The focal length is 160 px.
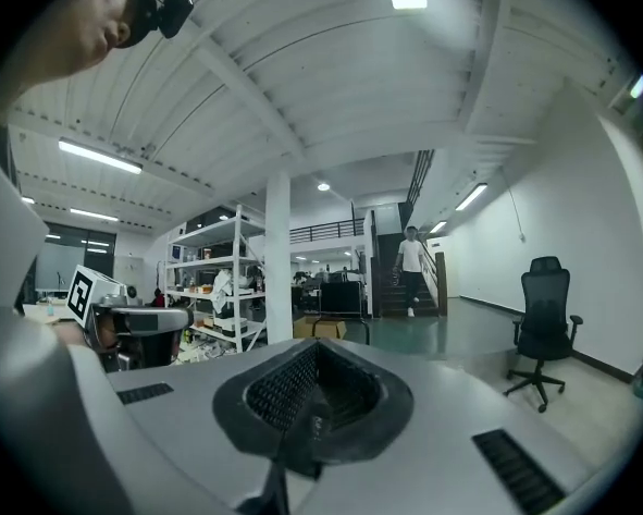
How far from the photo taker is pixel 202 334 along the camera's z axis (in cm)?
230.6

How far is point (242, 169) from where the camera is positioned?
2.279 metres

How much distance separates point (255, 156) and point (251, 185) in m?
0.478

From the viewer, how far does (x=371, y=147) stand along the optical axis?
1.733 metres

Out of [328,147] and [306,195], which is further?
[306,195]

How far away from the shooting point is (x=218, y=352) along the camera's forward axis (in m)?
1.809

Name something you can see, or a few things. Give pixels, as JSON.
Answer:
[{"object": "person", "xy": [410, 262]}]

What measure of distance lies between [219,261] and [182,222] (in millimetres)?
3091

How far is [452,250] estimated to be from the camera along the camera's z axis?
4.506m

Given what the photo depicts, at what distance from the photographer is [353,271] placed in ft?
12.603

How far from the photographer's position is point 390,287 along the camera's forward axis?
4049 millimetres

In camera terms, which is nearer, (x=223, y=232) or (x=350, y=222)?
(x=223, y=232)

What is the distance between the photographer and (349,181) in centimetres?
726.1

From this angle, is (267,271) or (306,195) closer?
(267,271)

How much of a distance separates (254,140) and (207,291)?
6.595 ft

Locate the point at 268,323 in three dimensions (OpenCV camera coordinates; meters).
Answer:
(-0.648, 0.809, 1.871)

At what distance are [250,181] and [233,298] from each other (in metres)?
1.777

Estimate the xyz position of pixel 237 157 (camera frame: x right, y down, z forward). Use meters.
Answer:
(-1.197, -1.441, 1.999)
